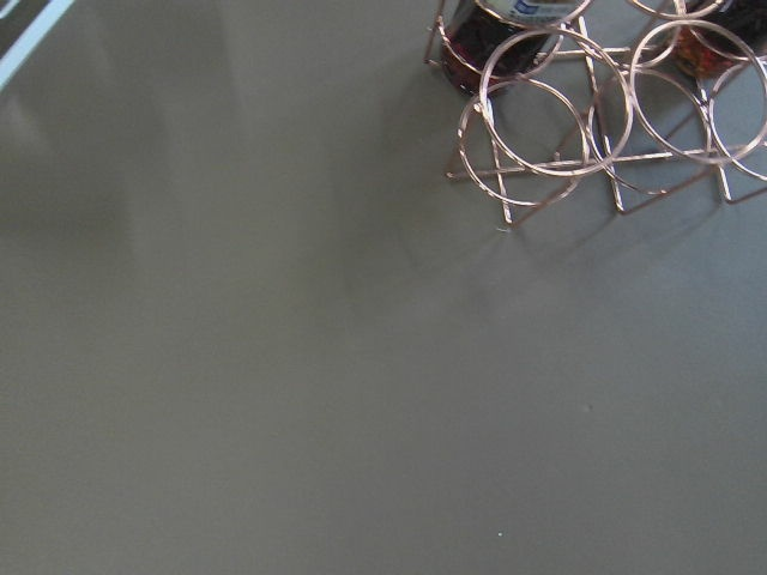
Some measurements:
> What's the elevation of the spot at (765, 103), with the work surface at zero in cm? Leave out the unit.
0.0
